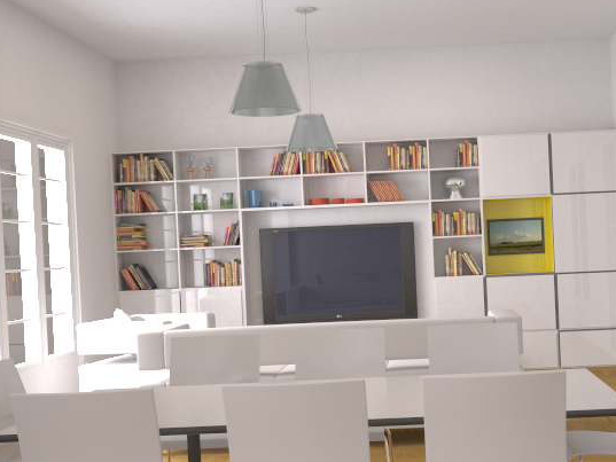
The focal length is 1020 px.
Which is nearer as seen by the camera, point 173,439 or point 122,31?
point 173,439

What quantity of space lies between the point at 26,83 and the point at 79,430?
5972 mm

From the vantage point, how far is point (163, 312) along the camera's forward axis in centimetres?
1092

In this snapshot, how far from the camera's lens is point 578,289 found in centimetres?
1040

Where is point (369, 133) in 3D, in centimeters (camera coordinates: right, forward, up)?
(68, 1108, 106)

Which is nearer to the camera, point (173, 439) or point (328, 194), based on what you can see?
point (173, 439)

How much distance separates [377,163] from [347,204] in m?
0.62

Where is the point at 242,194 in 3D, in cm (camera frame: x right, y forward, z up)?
(-69, 1103, 39)

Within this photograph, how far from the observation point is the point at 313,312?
1095 cm

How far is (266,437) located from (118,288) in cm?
785

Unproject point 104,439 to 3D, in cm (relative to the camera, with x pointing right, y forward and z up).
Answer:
(-67, 345, -69)

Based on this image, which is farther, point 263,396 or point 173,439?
point 173,439

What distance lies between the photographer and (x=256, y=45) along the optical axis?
420 inches

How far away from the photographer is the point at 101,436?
3.45 meters

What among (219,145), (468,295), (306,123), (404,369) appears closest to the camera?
(404,369)

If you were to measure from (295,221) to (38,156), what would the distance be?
2954 millimetres

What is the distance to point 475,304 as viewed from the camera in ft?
34.5

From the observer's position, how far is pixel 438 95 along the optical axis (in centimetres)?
1099

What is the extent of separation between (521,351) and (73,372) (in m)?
4.60

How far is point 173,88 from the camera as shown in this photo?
11336 millimetres

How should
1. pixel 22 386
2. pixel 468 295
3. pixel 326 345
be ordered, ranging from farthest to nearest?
pixel 468 295 → pixel 326 345 → pixel 22 386

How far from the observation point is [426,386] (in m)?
3.31

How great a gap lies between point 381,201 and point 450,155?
918 millimetres
